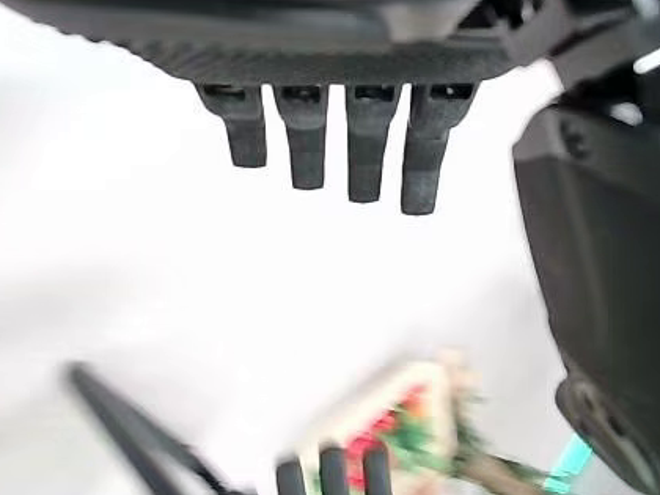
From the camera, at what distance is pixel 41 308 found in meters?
0.606

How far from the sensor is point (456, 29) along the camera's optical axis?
2.83 inches

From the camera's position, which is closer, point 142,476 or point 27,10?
point 27,10

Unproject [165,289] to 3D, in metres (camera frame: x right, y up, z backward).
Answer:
(-0.250, -0.064, -0.727)

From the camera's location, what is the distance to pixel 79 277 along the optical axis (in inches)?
24.76

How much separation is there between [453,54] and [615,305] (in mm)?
60

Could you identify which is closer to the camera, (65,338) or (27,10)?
(27,10)

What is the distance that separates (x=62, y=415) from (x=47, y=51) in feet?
1.560

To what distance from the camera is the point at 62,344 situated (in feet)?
2.092

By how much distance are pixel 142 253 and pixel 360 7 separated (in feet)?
2.238

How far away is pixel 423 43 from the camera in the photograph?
0.242 feet

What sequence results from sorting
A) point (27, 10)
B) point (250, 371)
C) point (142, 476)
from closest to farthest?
point (27, 10) → point (142, 476) → point (250, 371)

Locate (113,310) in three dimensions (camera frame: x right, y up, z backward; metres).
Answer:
(-0.305, -0.088, -0.676)

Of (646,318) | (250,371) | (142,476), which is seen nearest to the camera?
(646,318)

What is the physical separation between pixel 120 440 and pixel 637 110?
593 millimetres

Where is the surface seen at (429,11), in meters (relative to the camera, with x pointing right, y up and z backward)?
(0.013, 0.030, -0.060)

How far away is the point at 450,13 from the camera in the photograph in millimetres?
61

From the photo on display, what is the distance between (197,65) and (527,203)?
7.6cm

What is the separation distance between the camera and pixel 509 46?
0.245 feet

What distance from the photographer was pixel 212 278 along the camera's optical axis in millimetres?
787

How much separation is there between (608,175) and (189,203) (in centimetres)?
68.4

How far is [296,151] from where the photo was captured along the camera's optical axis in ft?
0.507

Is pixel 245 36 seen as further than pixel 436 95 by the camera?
No
